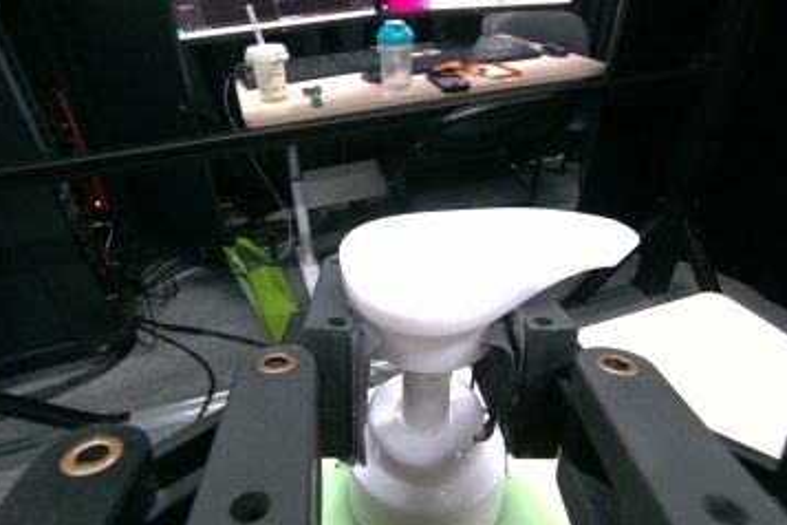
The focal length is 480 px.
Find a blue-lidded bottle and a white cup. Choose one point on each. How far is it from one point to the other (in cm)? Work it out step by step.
Blue-lidded bottle: at (397, 38), depth ≈ 113.8 cm
White cup: at (267, 56), depth ≈ 115.3 cm
Offset across the image ≈ 31.6 cm
Depth offset = 115.3 − 113.8 = 1.5 cm
Total distance = √(offset across the image² + depth offset²) = √(31.6² + 1.5²) = 31.6 cm
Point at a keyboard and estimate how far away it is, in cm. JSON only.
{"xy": [494, 49], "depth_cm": 146.7}
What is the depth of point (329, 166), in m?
1.726
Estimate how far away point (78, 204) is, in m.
1.607
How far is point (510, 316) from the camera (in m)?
0.088
